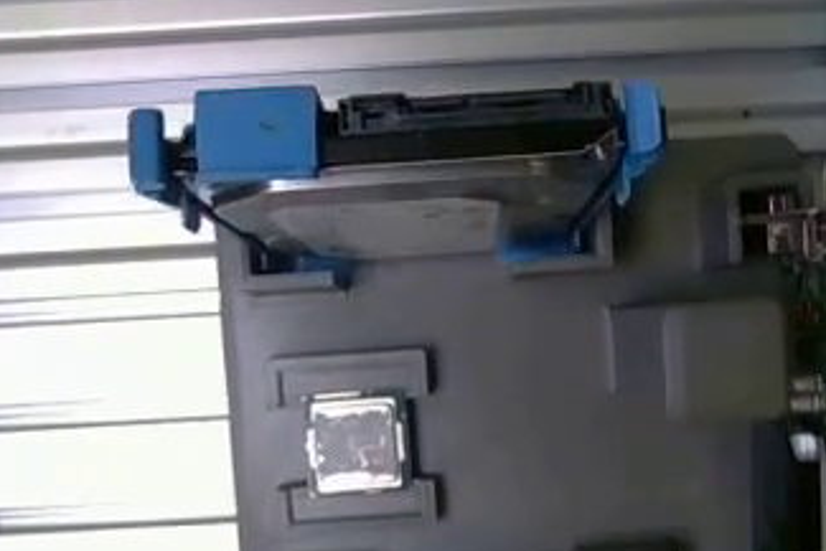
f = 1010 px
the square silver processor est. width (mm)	34
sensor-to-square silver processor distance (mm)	358
